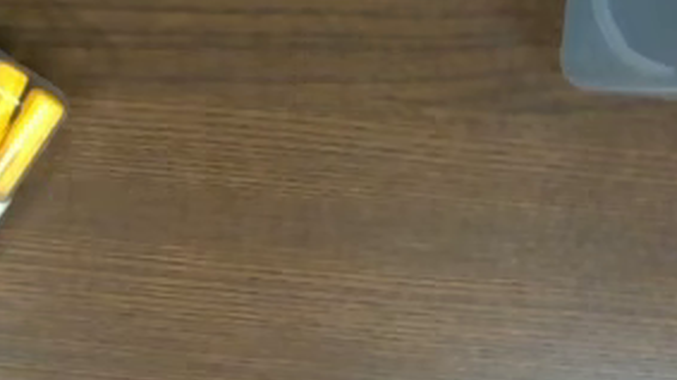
the surface at (254, 99) camera range - 25 centimeters
the surface at (221, 266) depth estimate - 25 centimeters
the surface at (221, 266) / the surface at (386, 182) distance - 6 centimeters
